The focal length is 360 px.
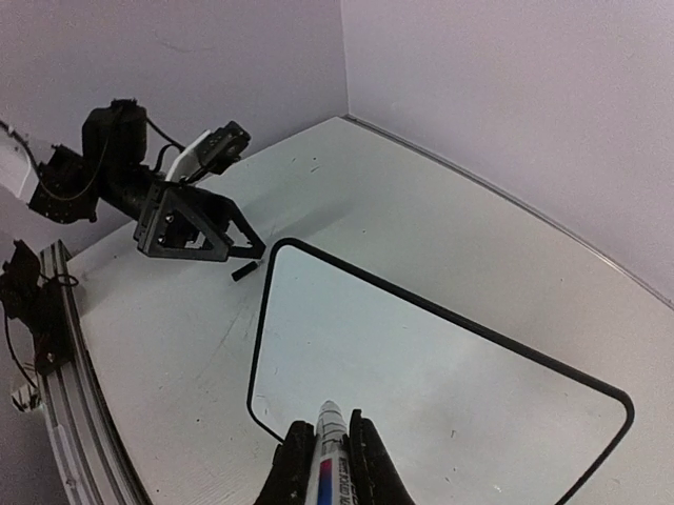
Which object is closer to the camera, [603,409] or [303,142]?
[603,409]

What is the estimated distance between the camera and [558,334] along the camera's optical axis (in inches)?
16.00

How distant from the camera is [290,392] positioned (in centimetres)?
31.4

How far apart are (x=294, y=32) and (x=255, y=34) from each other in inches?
3.68

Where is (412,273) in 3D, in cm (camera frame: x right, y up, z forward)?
(11.7, -2.7, 50.4)

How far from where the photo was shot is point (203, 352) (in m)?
0.443

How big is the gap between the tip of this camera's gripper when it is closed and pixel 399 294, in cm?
15.1

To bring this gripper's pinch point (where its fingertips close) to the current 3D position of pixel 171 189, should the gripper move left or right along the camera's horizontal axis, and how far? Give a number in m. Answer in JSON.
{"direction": "left", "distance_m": 0.142}

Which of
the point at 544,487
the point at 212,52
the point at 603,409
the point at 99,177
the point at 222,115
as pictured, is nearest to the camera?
the point at 603,409

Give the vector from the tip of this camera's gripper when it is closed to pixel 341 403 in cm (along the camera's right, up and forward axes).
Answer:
(0.8, -7.2, 18.8)

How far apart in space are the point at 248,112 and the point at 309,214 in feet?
0.974

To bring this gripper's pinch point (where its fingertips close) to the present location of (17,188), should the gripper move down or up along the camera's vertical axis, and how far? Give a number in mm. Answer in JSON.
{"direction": "up", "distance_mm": 123}

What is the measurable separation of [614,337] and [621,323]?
3.2 centimetres

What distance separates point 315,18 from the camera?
2.252 feet

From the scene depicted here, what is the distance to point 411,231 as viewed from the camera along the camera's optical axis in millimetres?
561

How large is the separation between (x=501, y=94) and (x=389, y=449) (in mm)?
568

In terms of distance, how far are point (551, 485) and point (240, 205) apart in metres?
0.616

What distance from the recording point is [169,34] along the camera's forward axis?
52.8 centimetres

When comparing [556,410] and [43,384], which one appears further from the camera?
[43,384]

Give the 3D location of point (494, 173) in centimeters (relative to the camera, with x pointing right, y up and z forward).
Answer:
(31.9, 15.7, 64.2)

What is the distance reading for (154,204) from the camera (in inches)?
12.10

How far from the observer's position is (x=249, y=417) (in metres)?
0.380

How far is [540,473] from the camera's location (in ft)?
0.633

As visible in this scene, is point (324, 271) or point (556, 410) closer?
point (556, 410)

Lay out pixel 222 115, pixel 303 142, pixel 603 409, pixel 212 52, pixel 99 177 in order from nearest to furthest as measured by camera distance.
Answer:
pixel 603 409
pixel 99 177
pixel 212 52
pixel 222 115
pixel 303 142

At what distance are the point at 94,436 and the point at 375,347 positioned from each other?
0.381 m

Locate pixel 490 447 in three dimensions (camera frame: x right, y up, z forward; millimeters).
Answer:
(113, -136, 213)
